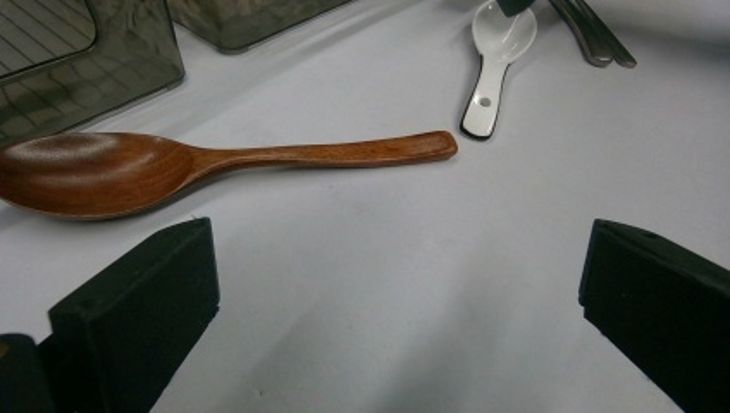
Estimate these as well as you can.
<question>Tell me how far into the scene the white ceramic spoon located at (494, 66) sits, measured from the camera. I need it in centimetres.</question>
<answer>Close to 23.2 centimetres.</answer>
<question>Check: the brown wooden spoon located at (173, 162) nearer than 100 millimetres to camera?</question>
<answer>no</answer>
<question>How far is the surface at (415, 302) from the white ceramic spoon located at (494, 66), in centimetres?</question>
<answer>About 16.9 centimetres, straight-line.</answer>
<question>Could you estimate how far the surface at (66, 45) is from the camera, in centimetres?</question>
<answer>Approximately 14.4 centimetres.</answer>
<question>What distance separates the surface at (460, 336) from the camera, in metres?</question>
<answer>Maybe 0.129 metres.</answer>
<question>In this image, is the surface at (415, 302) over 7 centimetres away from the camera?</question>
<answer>yes</answer>
